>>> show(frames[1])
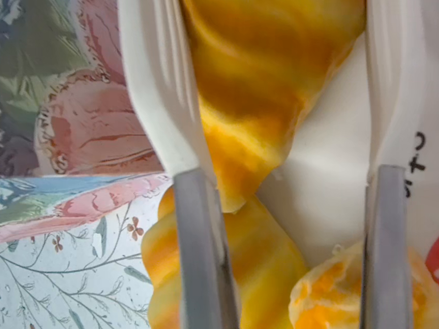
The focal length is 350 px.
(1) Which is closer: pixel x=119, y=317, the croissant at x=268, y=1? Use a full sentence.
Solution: In the comparison between pixel x=119, y=317 and the croissant at x=268, y=1, the closer to the camera is the croissant at x=268, y=1.
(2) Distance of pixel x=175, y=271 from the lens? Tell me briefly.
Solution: The z-distance from the camera to pixel x=175, y=271 is 146 millimeters.
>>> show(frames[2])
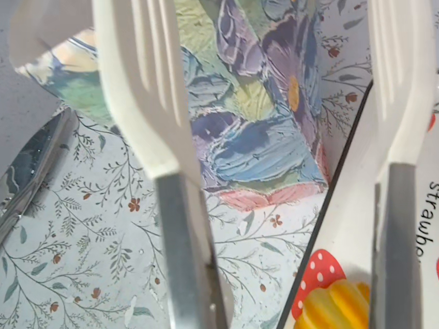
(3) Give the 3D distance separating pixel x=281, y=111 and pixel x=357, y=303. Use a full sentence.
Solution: The vector from pixel x=281, y=111 to pixel x=357, y=303 has a length of 169 millimeters.
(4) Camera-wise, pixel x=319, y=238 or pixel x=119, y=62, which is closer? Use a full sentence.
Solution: Between pixel x=119, y=62 and pixel x=319, y=238, the nearer to the camera turns out to be pixel x=119, y=62.
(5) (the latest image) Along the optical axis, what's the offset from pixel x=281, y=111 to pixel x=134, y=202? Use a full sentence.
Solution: The depth gap between pixel x=281, y=111 and the farther pixel x=134, y=202 is 234 millimeters.
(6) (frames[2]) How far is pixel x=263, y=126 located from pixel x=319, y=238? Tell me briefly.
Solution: The straight-line distance between pixel x=263, y=126 and pixel x=319, y=238 is 150 millimeters.
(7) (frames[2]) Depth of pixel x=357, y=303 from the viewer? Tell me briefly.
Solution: From the lens, pixel x=357, y=303 is about 283 millimeters away.
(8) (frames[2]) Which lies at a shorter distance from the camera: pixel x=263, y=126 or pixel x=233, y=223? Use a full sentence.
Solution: Of pixel x=263, y=126 and pixel x=233, y=223, nearest the camera position is pixel x=263, y=126.
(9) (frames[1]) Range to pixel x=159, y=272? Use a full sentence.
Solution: From where the picture was taken, pixel x=159, y=272 is about 153 millimeters away.
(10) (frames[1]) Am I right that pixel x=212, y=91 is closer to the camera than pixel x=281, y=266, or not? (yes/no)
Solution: yes
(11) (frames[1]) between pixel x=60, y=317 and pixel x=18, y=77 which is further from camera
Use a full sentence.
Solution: Given pixel x=60, y=317 and pixel x=18, y=77, the farther one from the lens is pixel x=60, y=317.
